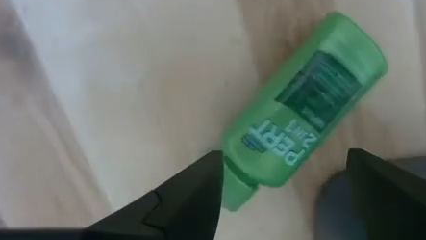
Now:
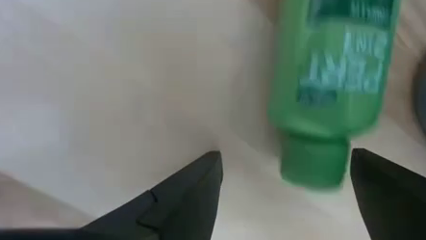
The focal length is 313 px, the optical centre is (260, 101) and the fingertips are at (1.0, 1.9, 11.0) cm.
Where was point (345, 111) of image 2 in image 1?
[264, 164]
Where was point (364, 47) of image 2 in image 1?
[299, 134]
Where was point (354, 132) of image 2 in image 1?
[262, 180]
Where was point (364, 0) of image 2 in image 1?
[314, 110]
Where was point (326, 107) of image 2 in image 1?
[254, 153]
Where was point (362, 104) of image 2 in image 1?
[277, 166]
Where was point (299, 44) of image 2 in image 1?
[263, 109]
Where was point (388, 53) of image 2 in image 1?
[313, 146]
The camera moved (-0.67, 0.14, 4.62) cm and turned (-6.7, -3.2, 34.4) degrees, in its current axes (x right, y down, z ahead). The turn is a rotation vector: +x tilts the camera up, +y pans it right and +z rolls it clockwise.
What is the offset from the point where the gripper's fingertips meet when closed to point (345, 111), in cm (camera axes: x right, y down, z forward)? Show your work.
In image 1: (264, 164)
Lens distortion: small
With the camera's turn undone = (264, 164) rotated by (6.7, 3.2, -34.4) degrees = (304, 111)
Disparity in x = 304 - 345 = -41 px
Pixels from centre = 304 - 260 = 44 px
Depth = (focal length × move right - pixels from centre × move ahead) / disparity = (313 × (-0.67) - 44 × 4.62) / (-41) = (-209.71 - 203.28) / (-41) = -412.99 / (-41) = 10.1 cm
Right of the camera = (x - centre x) × depth / focal length = (345 - 260) × 10.1 / 313 = 2.7 cm
Down from the camera = (y - centre y) × depth / focal length = (111 - 101) × 10.1 / 313 = 0.3 cm
Offset = (right, down, depth) - fingertips = (2.7, 0.3, 10.1) - (1.0, 1.9, 11.0) = (1.7, -1.6, -0.9) cm
Between the fingers? maybe
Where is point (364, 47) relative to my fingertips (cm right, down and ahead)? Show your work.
In image 1: (299, 134)
Lens distortion: small
With the camera's turn undone = (299, 134) rotated by (6.7, 3.2, -34.4) degrees = (317, 66)
Disparity in x = 317 - 364 = -47 px
Pixels from centre = 317 - 260 = 57 px
Depth = (focal length × move right - pixels from centre × move ahead) / disparity = (313 × (-0.67) - 57 × 4.62) / (-47) = (-209.71 - 263.34) / (-47) = -473.05 / (-47) = 10.1 cm
Right of the camera = (x - centre x) × depth / focal length = (364 - 260) × 10.1 / 313 = 3.4 cm
Down from the camera = (y - centre y) × depth / focal length = (47 - 101) × 10.1 / 313 = -1.7 cm
Offset = (right, down, depth) - fingertips = (3.4, -1.7, 10.1) - (1.0, 1.9, 11.0) = (2.4, -3.6, -0.9) cm
Between the fingers? no
